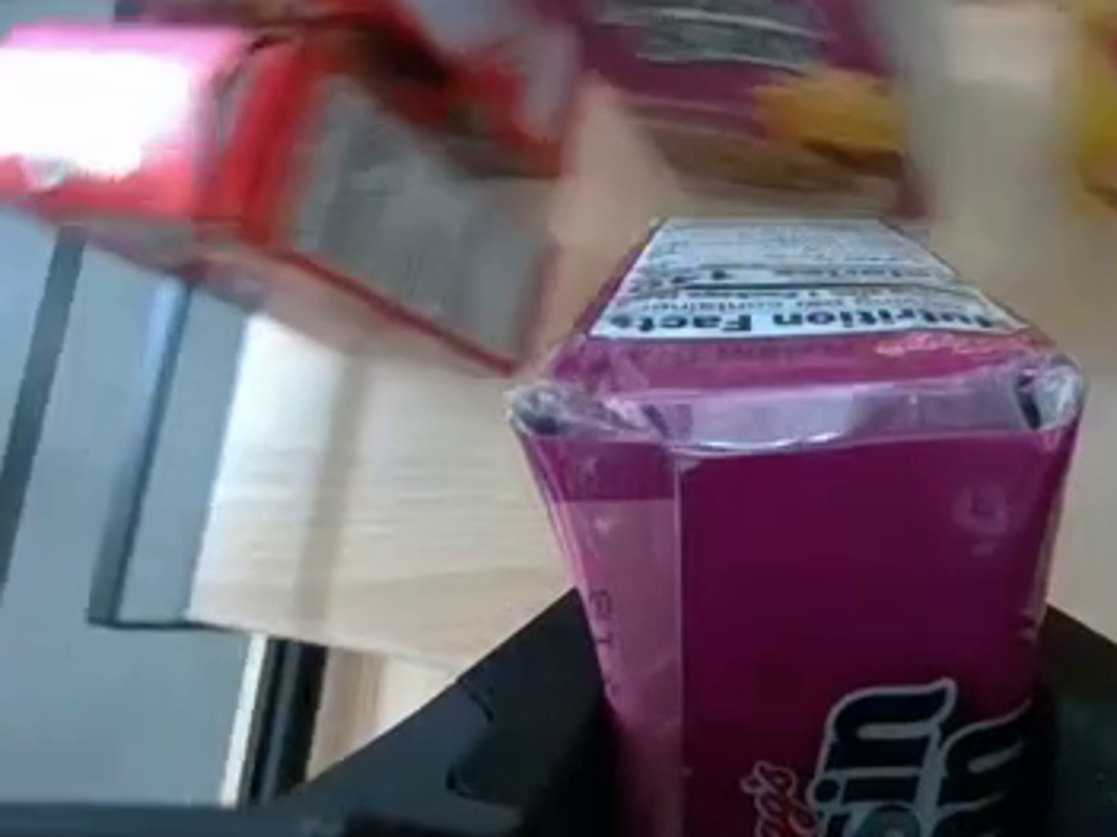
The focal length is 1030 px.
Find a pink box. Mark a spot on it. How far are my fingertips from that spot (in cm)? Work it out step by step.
Where the fingertips would meet: at (802, 605), depth ≈ 11.0 cm
Pink box: at (803, 577), depth ≈ 6.9 cm
Forward = object depth − fingertip depth = 6.9 − 11.0 = -4.1 cm
Right of the fingertips ≈ -0.4 cm
Down from the fingertips ≈ -0.9 cm
Straight-line distance = √(forward² + right² + down²) = √((-4.1)² + (-0.4)² + (-0.9)²) = 4.2 cm
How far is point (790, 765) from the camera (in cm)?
7.4
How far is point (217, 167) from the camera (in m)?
0.190
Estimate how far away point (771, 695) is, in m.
0.072
